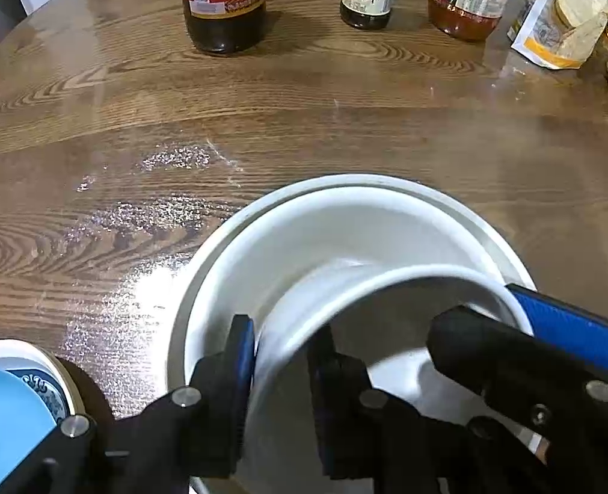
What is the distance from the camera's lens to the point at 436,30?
0.29m

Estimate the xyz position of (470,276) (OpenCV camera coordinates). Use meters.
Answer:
(0.046, 0.008, 0.095)

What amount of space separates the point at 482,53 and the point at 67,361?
39.5cm

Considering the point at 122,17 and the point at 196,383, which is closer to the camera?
the point at 196,383

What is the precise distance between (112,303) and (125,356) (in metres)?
0.03

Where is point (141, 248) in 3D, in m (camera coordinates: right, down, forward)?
(-0.087, 0.001, 0.184)

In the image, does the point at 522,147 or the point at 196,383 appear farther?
the point at 522,147

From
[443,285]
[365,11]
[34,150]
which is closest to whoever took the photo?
[443,285]

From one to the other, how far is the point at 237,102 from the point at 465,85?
0.18 m

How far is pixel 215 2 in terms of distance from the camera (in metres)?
0.20

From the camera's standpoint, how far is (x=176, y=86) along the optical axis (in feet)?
0.78

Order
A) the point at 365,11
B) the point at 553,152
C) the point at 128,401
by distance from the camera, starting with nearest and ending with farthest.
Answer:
the point at 128,401 < the point at 553,152 < the point at 365,11

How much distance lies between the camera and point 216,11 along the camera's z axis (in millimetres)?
212

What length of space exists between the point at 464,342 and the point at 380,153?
16.1 centimetres

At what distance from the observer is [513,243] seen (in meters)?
0.20

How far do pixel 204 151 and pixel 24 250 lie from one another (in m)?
0.13

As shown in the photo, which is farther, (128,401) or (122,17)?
(122,17)

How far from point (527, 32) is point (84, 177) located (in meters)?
0.40

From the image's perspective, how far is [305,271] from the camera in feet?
0.47

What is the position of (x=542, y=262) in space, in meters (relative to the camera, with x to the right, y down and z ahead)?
(0.148, 0.010, 0.194)

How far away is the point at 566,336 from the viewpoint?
84mm

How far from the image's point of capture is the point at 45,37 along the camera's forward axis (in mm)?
272

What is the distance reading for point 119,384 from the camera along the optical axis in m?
0.15
